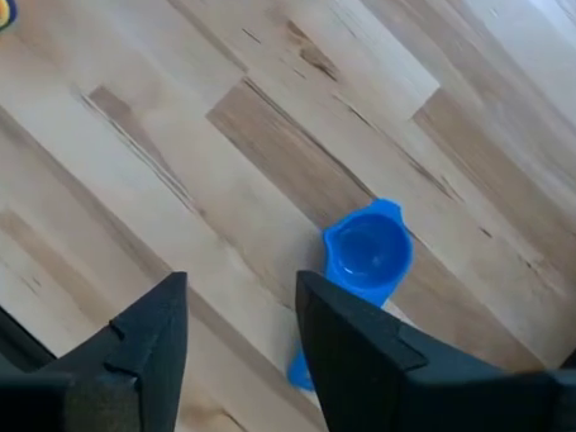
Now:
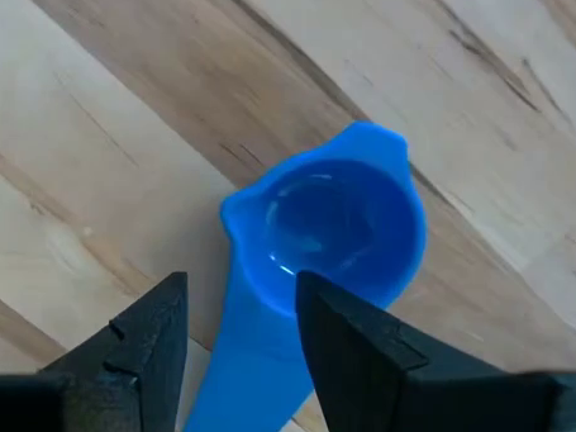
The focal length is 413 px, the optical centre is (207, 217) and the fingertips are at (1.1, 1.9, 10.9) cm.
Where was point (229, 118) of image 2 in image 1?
[317, 197]
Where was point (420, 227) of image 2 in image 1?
[410, 249]
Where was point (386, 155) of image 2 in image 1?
[393, 212]
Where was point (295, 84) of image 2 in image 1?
[347, 184]
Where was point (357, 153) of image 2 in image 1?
[382, 210]
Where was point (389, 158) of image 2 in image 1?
[394, 214]
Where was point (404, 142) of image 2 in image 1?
[400, 206]
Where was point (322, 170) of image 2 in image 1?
[365, 218]
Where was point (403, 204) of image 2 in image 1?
[401, 237]
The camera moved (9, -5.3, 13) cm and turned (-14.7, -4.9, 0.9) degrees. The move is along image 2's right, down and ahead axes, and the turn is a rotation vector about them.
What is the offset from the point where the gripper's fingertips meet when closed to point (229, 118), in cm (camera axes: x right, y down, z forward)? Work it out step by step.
Match in image 1: (317, 197)
Lens distortion: small
With the camera's turn undone = (317, 197) rotated by (14.7, 4.9, -0.9) degrees = (361, 83)
Shift in x = 361 - 229 = 132 px
Pixels from centre = 361 - 207 = 154 px
Depth = (focal length · move right - pixels from centre · move ahead) / shift = (413 · 9 - 154 · 13) / 132 = (3717 - 2002) / 132 = 1715 / 132 = 13.0 cm
Right of the camera = (x - centre x) · depth / focal length = (229 - 207) · 13.0 / 413 = 0.7 cm
Down from the camera = (y - centre y) · depth / focal length = (118 - 217) · 13.0 / 413 = -3.1 cm
From the fingertips = (right, down, depth) - fingertips = (0.7, -3.1, 13.0) - (1.1, 1.9, 10.9) = (-0.4, -5.0, 2.1) cm
If I closed now, would that point be between the fingertips? no
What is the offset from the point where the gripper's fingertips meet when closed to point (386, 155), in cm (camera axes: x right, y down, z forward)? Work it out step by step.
Match in image 1: (393, 212)
Lens distortion: small
With the camera's turn undone = (393, 212) rotated by (14.7, 4.9, -0.9) degrees = (445, 97)
Shift in x = 445 - 386 = 59 px
Pixels from centre = 445 - 207 = 238 px
Depth = (focal length · move right - pixels from centre · move ahead) / shift = (413 · 9 - 238 · 13) / 59 = (3717 - 3094) / 59 = 623 / 59 = 10.6 cm
Right of the camera = (x - centre x) · depth / focal length = (386 - 207) · 10.6 / 413 = 4.6 cm
Down from the camera = (y - centre y) · depth / focal length = (155 - 217) · 10.6 / 413 = -1.6 cm
From the fingertips = (right, down, depth) - fingertips = (4.6, -1.6, 10.6) - (1.1, 1.9, 10.9) = (3.5, -3.5, -0.3) cm
If I closed now, would that point be between the fingertips? no
